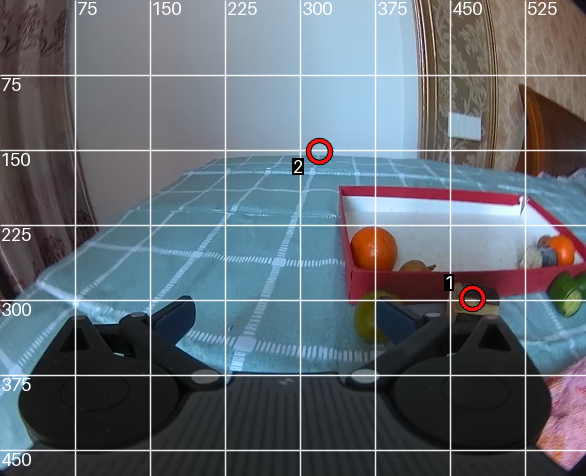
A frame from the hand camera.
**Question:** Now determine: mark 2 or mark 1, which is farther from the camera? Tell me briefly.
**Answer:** Of the two, mark 2 and mark 1, the farther is mark 2.

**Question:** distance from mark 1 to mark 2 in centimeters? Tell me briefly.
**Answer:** Straight-line distance, mark 1 to mark 2: 78.9 centimeters.

